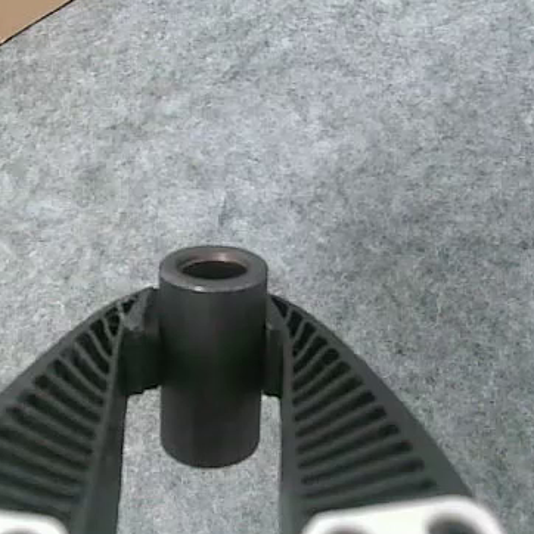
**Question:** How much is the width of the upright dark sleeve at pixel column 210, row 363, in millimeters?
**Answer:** Approximately 19 millimeters.

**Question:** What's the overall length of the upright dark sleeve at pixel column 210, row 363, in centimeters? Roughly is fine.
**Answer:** Approximately 4 centimeters.

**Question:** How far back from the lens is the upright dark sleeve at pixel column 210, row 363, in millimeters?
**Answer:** Approximately 121 millimeters.

